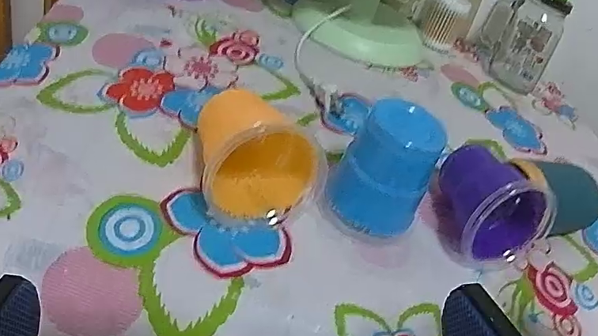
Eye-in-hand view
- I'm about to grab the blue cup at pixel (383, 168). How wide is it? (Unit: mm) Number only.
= 60
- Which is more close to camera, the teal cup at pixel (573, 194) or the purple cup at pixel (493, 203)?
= purple cup
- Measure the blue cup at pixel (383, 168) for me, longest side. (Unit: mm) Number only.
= 92
